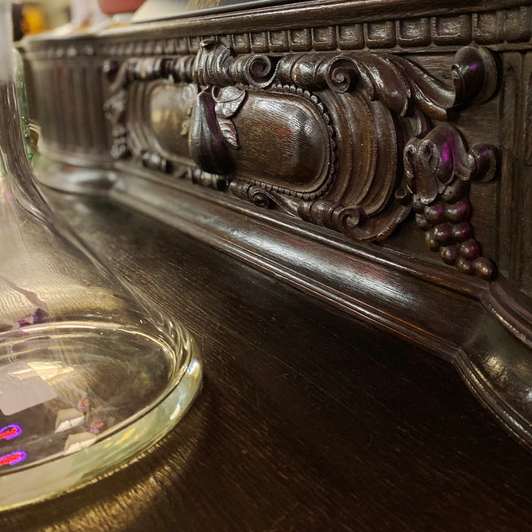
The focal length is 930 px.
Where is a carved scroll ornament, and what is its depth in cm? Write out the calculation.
Position in the image: (310, 131)
Edges: (108, 102), (473, 157)
Size in the image = √((473 - 108)² + (157 - 102)²) = 369 px
Real size ≈ 27.0 cm
Depth = focal length × real size / size in the image = 930 × 27.0 / 369 = 68.0 cm
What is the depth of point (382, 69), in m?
0.609
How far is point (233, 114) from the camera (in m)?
0.755
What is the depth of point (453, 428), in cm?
52.0
